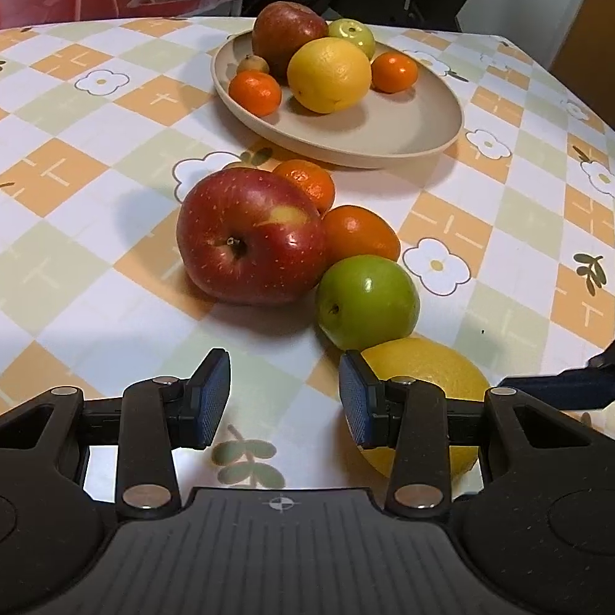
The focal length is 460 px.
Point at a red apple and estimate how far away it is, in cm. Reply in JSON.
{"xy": [248, 231], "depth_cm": 18.8}
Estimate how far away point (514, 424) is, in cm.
7.6
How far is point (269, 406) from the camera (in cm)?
19.2
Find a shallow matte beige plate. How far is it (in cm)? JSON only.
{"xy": [385, 128], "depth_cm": 33.7}
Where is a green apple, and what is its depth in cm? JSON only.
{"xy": [365, 295], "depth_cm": 18.8}
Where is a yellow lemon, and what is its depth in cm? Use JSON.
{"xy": [330, 70], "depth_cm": 29.7}
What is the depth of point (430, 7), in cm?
108.4
